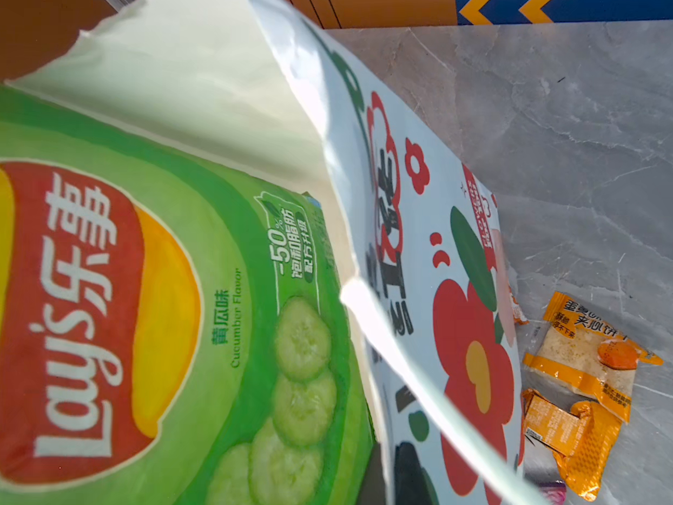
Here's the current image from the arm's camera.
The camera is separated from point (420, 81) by 499 mm.
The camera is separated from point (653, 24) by 385 mm.
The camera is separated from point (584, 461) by 272 mm.
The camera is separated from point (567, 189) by 366 mm.
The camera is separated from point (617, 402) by 263 mm.
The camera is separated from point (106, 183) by 125 mm.
